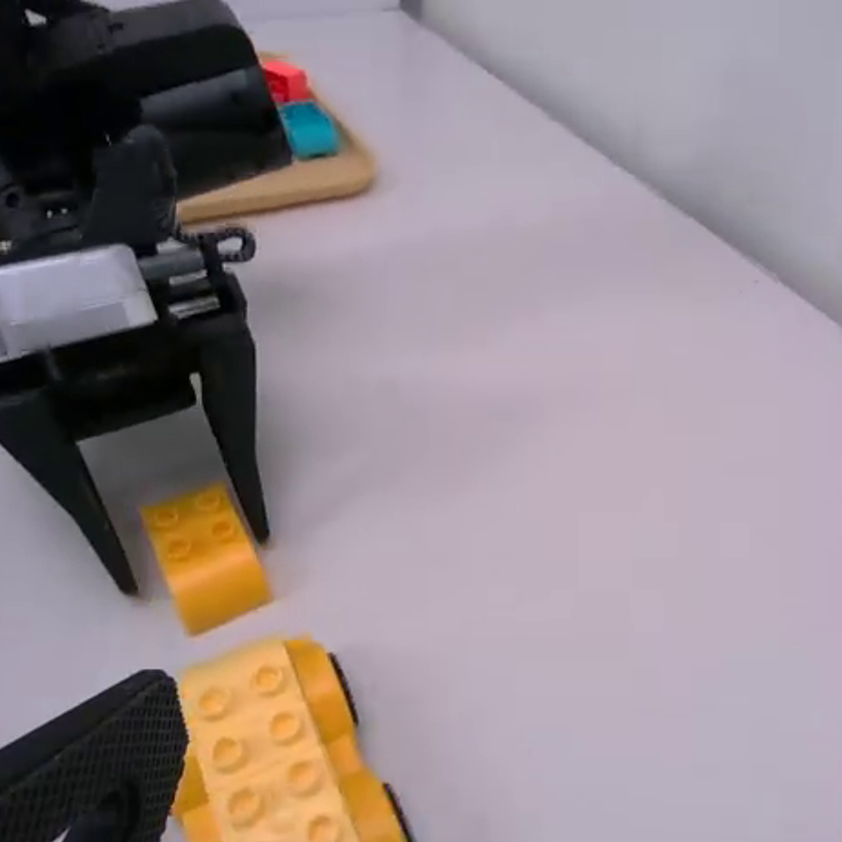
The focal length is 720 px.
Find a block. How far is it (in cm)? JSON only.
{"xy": [211, 568], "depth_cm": 26.0}
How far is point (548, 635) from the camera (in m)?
0.277
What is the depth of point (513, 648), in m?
0.272
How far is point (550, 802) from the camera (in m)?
0.234
